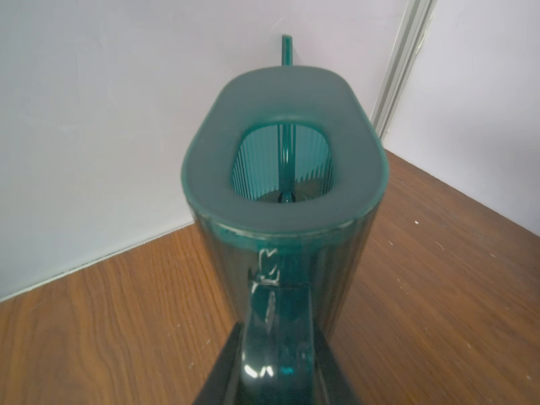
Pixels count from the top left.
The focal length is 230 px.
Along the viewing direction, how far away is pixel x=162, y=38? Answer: It's 23.2 centimeters away.
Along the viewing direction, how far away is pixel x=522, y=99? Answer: It's 31.6 centimeters away.
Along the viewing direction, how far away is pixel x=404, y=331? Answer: It's 23.1 centimeters away.
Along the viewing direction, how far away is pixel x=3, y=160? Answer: It's 21.0 centimeters away.
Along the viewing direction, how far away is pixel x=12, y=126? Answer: It's 20.2 centimeters away.
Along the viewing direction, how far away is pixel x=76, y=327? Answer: It's 21.9 centimeters away.
